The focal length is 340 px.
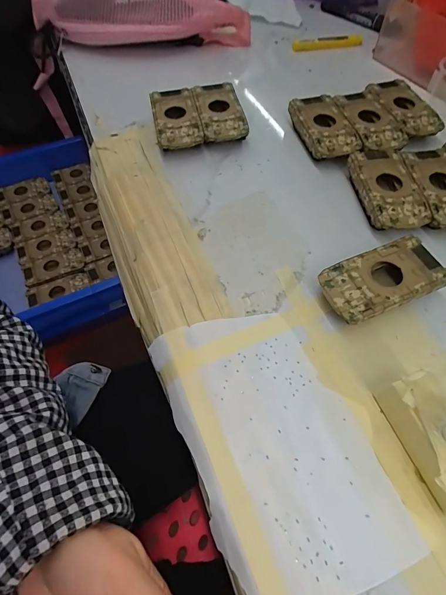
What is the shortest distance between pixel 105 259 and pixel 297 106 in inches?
14.73

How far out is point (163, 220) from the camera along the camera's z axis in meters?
0.317

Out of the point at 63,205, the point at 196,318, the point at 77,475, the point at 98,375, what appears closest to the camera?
the point at 77,475

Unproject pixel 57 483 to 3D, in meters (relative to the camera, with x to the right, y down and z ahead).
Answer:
(-0.102, 0.114, 0.207)

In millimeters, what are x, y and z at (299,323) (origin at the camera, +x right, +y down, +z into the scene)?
(61, 20, 268)

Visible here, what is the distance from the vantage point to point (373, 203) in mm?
308

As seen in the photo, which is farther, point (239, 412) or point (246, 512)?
point (239, 412)

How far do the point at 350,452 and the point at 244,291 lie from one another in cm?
14.2

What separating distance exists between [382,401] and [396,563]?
89 millimetres

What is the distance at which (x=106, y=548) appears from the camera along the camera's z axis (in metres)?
0.195

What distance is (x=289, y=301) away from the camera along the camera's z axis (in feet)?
0.926

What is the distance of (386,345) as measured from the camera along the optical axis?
0.856ft

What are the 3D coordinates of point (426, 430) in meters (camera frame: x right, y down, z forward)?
(0.119, 0.078, 0.197)

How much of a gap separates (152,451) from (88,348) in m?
0.266

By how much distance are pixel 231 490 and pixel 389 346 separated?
157 millimetres

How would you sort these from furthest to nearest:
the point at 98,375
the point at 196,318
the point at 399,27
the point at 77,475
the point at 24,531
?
the point at 399,27
the point at 98,375
the point at 196,318
the point at 77,475
the point at 24,531

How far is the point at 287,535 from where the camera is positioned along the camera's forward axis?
200mm

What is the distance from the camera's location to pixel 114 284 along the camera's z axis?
0.494 metres

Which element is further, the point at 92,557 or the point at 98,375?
the point at 98,375

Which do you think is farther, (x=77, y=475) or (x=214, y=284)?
(x=214, y=284)

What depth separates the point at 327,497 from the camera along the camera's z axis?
0.209 metres

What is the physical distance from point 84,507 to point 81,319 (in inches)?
14.73

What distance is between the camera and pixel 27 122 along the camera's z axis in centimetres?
73.7
